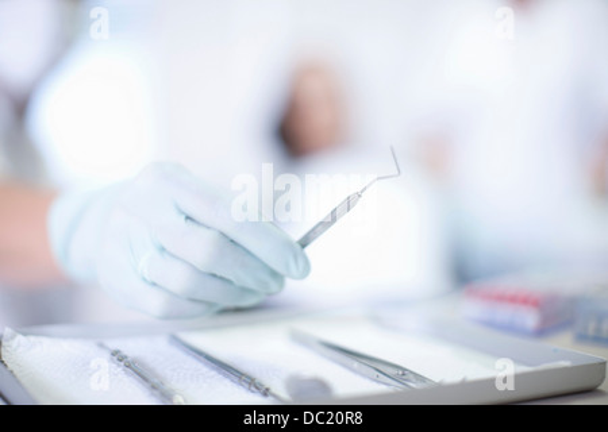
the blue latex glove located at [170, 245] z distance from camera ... 24.7 inches.
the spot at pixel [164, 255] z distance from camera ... 25.2 inches.
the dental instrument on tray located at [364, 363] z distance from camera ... 22.4 inches.
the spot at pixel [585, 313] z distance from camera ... 27.6 inches.
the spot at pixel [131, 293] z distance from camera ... 26.2 inches.
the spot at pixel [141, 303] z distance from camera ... 25.8 inches.
